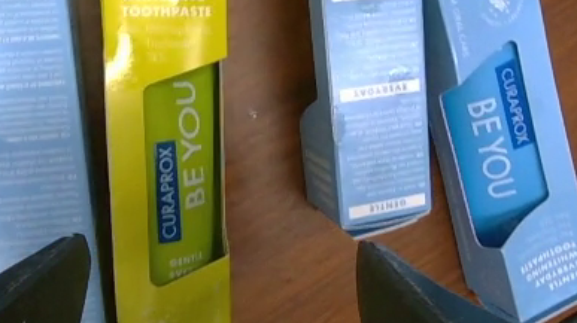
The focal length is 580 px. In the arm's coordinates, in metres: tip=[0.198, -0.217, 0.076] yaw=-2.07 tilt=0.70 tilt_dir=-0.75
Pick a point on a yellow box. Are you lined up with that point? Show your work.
Yellow box: pixel (221, 270)
Where the gripper would land, going straight down: (200, 212)
Gap right in the image ≈ 0.005 m
Gap up in the image ≈ -0.018 m
Image right, in the arm's axes = (cos(yaw), sin(yaw)) = (cos(-2.07), sin(-2.07)) = (-0.479, -0.878)
Image up, in the arm's axes = (-sin(yaw), cos(yaw)) = (0.878, -0.479)
Move = gap right · image right + gap up · image up = 0.005 · (-0.479, -0.878) + (-0.018) · (0.878, -0.479) = (-0.018, 0.004) m
New position = tip + move = (0.198, -0.217) + (-0.018, 0.004) = (0.180, -0.213) m
Distance to move = √((-0.018)² + 0.004²) = 0.018 m
Lined up (within 0.02 m)? 0.018 < 0.02, so yes
